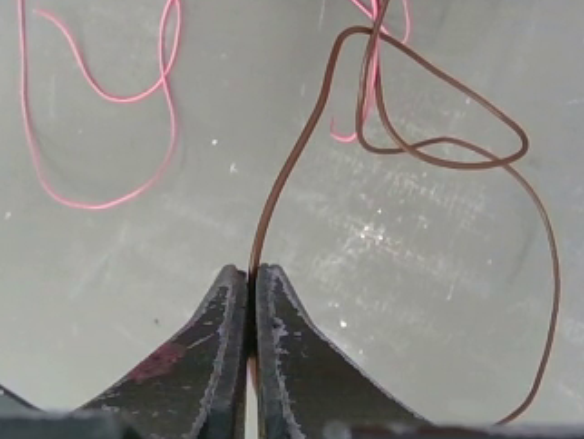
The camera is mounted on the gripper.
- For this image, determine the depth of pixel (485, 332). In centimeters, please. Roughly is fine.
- Around 33 centimeters
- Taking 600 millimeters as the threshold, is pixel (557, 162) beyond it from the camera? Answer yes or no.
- No
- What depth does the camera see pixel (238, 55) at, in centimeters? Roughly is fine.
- Around 35 centimeters
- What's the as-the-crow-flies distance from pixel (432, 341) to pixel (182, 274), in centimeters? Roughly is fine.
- Around 13 centimeters
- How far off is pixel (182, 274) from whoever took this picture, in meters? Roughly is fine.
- Around 0.38 meters
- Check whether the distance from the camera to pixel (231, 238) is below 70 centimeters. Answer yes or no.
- Yes
